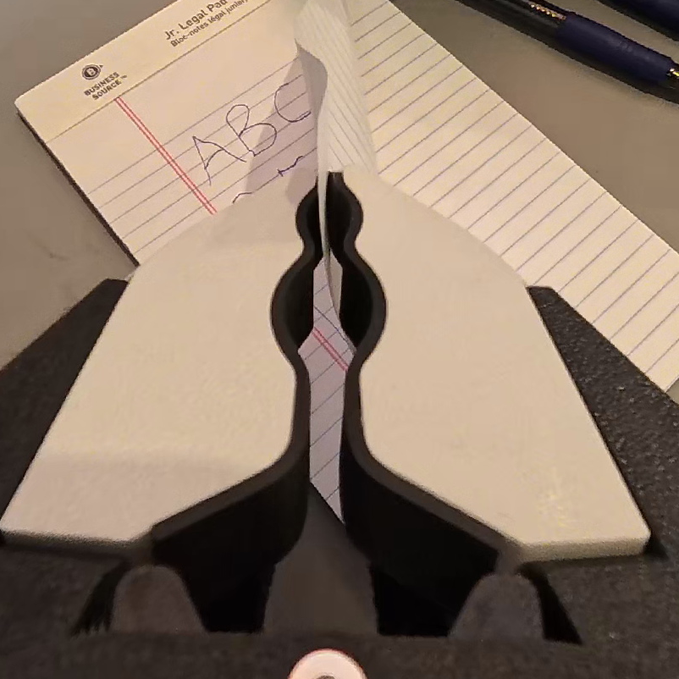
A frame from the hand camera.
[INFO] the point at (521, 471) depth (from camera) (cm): 7.4
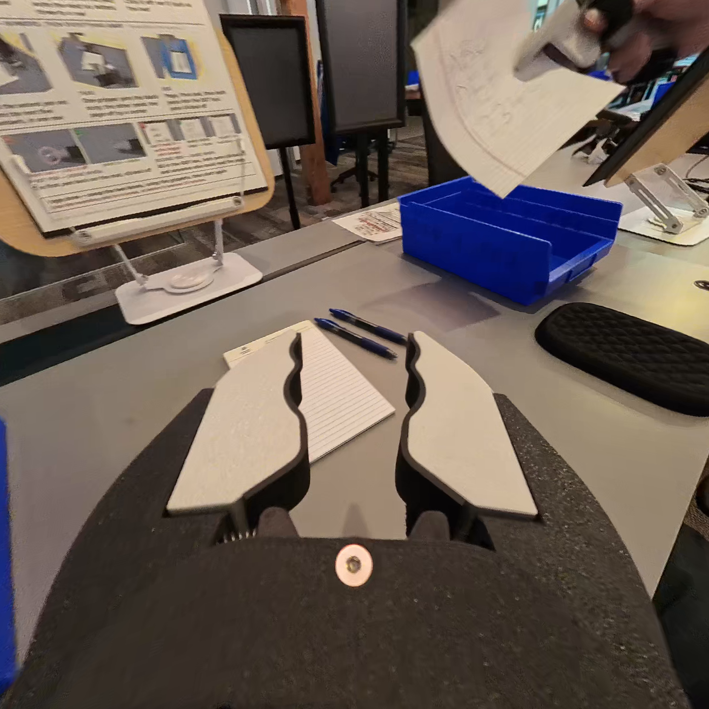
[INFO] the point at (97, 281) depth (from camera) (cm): 217.0
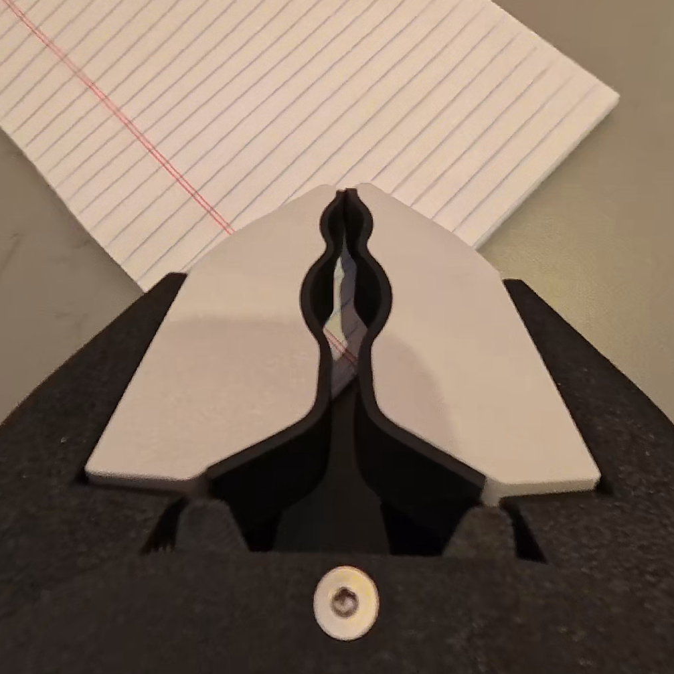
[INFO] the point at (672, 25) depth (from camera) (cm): 13.5
